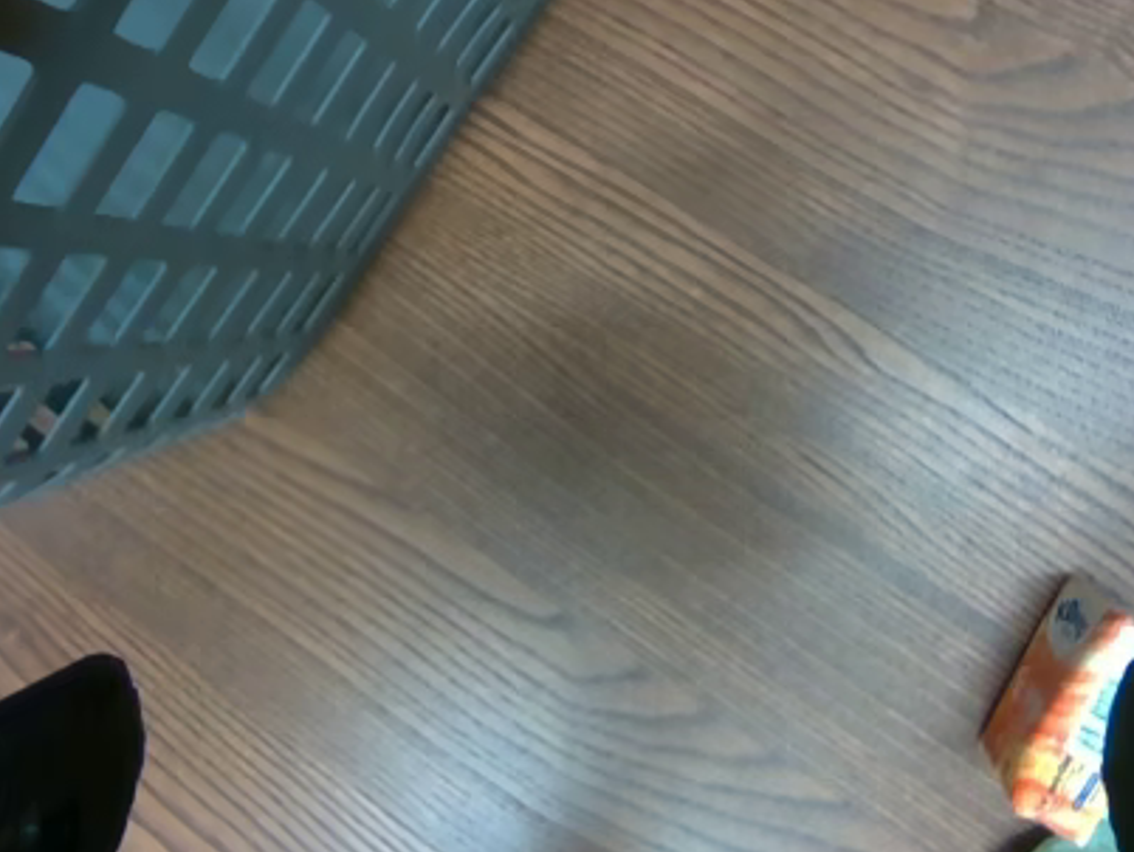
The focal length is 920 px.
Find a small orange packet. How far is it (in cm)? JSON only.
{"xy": [1047, 720], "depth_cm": 29.8}
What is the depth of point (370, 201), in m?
0.334
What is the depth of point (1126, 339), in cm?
33.4
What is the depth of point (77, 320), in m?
0.209
